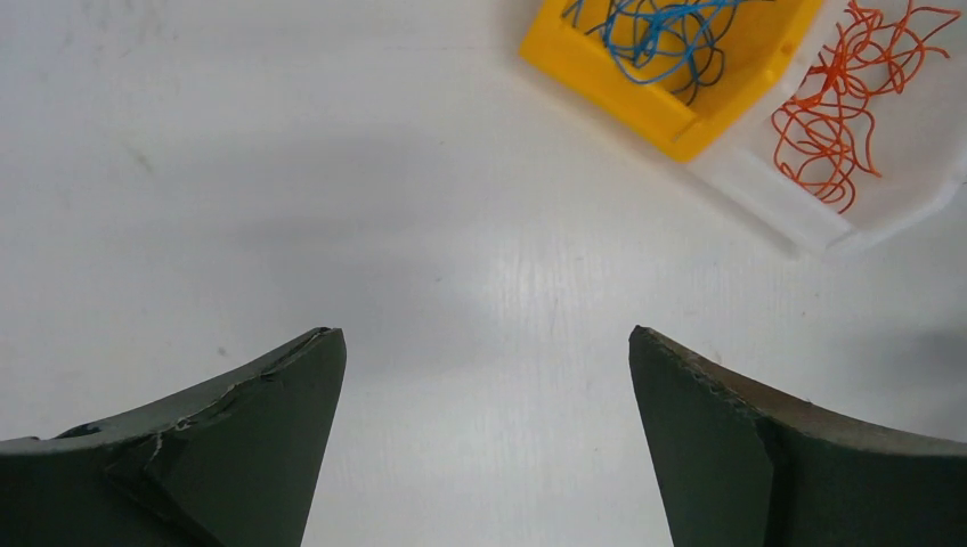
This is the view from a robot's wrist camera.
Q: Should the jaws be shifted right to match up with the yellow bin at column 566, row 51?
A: Yep.
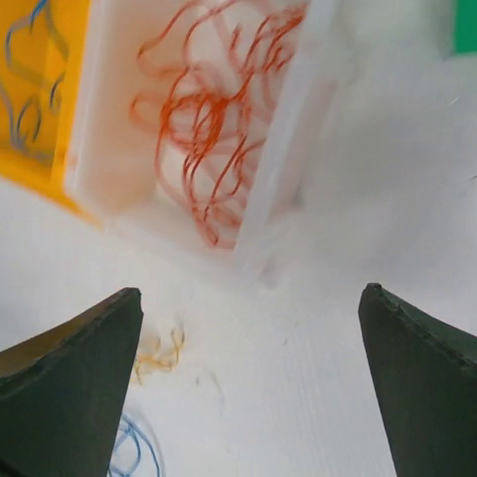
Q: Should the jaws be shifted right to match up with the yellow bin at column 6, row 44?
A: Nope.
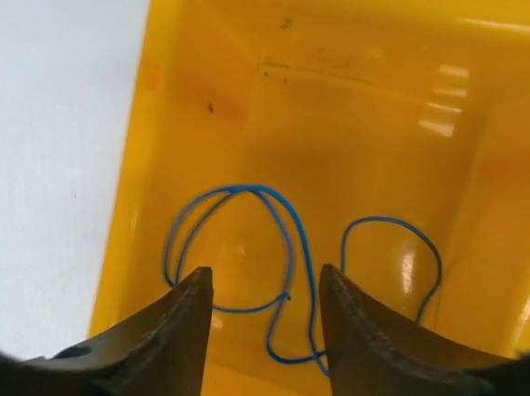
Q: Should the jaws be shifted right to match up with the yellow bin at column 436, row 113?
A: Yep.
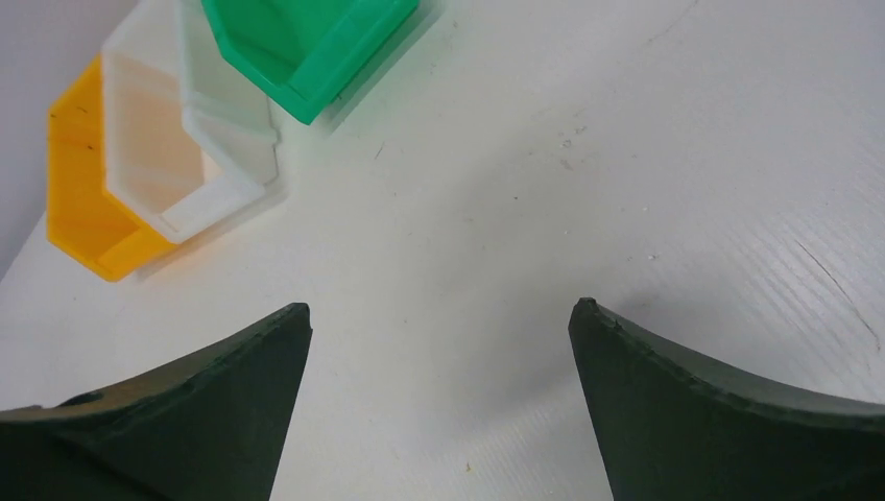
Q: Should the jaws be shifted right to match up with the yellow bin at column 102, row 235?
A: Nope.
